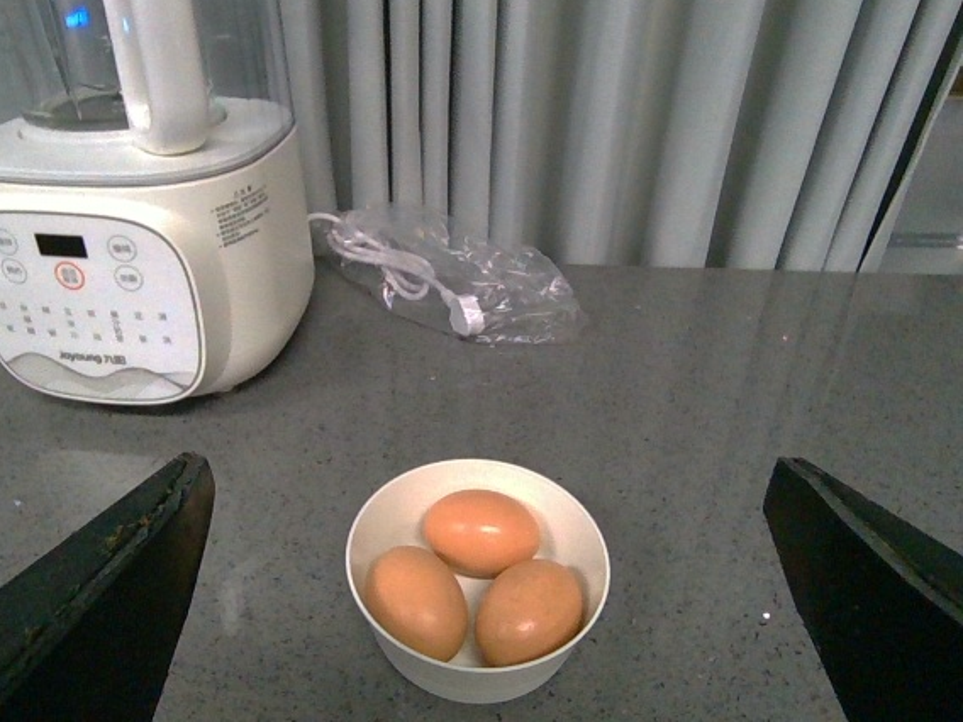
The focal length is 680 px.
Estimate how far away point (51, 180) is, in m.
0.377
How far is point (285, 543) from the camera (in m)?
0.368
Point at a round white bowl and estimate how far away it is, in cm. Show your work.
Pixel: (389, 519)
Opposite edges: (395, 666), (550, 479)
Size in pixels = √((550 − 395)² + (666 − 479)²) = 243 px
Physical size ≈ 11.7 cm
Distance from the camera = focal length × physical size ÷ size in pixels = 680 × 11.7 ÷ 243 = 32.7 cm
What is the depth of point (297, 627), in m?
0.325
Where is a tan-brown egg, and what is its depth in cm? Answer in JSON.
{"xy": [482, 531], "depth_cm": 32.1}
